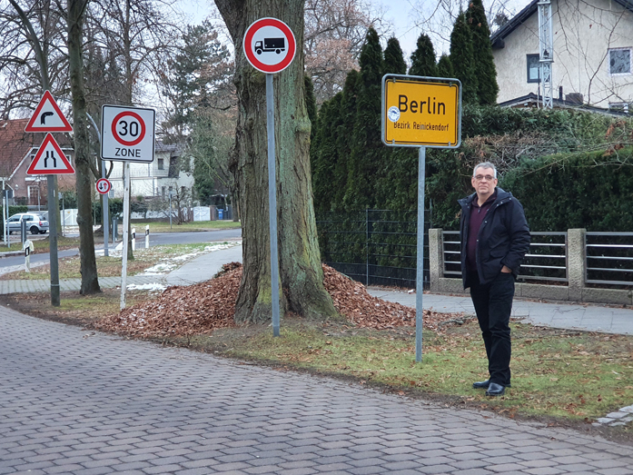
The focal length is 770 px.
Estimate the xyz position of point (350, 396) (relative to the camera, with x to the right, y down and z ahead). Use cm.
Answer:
(30, 140, 679)

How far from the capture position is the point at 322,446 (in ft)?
16.9

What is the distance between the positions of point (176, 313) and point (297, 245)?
255 centimetres

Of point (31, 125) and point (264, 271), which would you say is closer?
point (264, 271)

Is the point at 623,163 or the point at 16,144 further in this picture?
the point at 16,144

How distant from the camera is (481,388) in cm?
677

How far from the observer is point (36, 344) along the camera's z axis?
33.6ft

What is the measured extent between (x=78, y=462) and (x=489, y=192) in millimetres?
3940

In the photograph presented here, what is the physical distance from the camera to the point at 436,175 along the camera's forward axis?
16.1m

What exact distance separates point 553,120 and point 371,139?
4.43 m

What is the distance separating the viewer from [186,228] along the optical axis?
203ft

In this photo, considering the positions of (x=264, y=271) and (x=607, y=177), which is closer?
(x=264, y=271)

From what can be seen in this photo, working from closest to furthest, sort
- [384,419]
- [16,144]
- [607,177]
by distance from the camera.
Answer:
[384,419]
[607,177]
[16,144]

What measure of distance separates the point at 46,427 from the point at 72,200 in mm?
65578

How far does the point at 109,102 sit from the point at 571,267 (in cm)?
1765

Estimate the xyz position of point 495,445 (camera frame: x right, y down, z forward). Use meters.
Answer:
(1.20, 1.40, 5.15)

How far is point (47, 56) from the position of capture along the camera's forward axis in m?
24.1

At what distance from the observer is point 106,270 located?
2512 cm

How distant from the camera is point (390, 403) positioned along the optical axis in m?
6.49

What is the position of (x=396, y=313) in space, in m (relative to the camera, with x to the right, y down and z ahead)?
(1.20, 1.14, 11.51)

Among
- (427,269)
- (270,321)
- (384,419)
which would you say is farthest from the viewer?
(427,269)

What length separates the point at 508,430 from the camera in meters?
5.56

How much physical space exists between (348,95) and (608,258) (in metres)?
8.87
